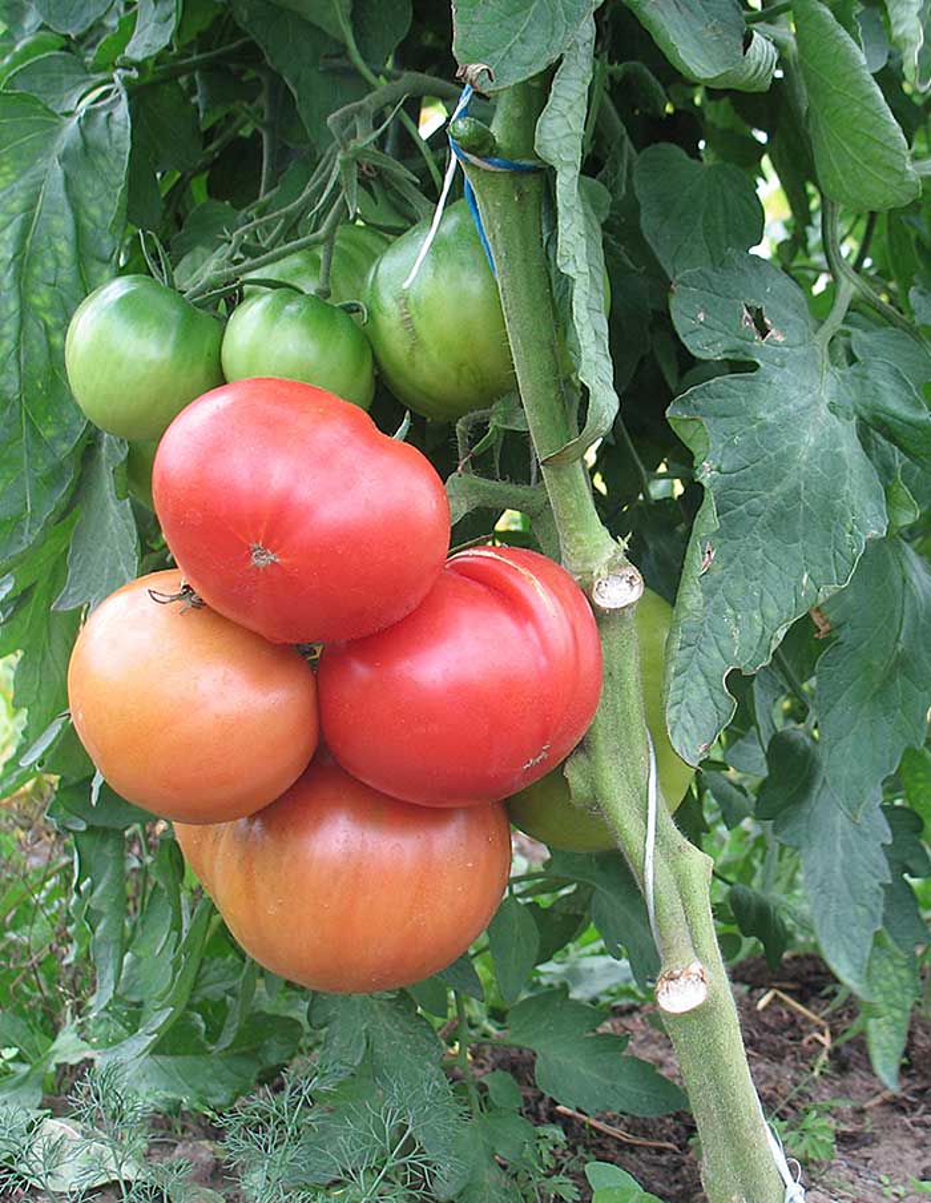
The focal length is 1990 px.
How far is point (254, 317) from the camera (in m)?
0.57
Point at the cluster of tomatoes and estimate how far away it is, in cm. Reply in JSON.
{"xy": [331, 615], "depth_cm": 50.7}
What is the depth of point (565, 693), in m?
0.53
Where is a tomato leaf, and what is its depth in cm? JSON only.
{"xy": [786, 489], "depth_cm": 56.5}
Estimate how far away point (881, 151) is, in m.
0.56
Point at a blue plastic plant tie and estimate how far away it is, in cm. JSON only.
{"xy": [484, 165], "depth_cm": 54.1}
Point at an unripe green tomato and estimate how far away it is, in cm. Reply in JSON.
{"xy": [672, 771], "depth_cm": 60.5}
